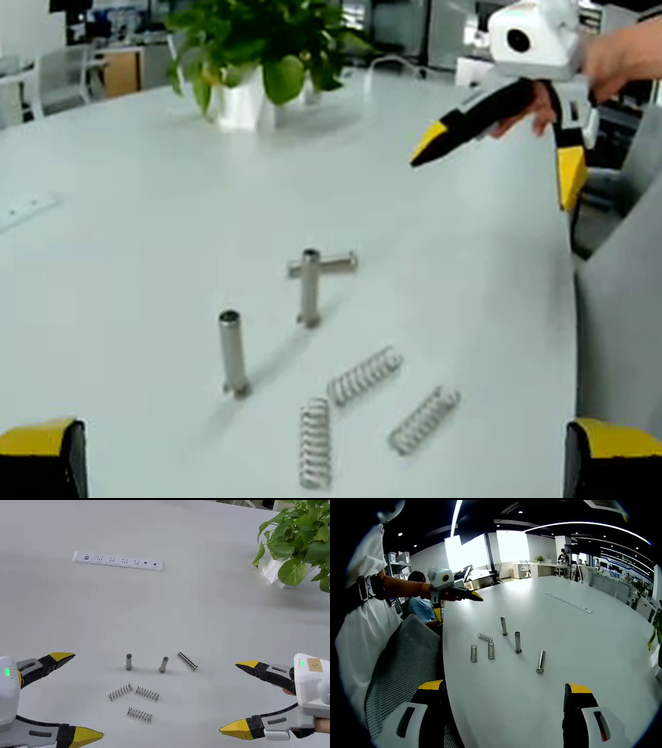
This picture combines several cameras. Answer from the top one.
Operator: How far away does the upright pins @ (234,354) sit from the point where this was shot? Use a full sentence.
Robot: The upright pins @ (234,354) sits 8.5 in from the camera.
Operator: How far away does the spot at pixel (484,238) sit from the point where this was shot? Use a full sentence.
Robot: The spot at pixel (484,238) sits 17.2 in from the camera.
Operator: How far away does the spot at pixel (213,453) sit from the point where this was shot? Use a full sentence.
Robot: The spot at pixel (213,453) sits 7.8 in from the camera.
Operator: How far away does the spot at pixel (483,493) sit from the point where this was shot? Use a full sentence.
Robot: The spot at pixel (483,493) sits 7.3 in from the camera.
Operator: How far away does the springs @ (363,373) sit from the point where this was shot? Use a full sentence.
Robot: The springs @ (363,373) sits 10.1 in from the camera.
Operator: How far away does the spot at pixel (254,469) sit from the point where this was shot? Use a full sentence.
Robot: The spot at pixel (254,469) sits 7.6 in from the camera.
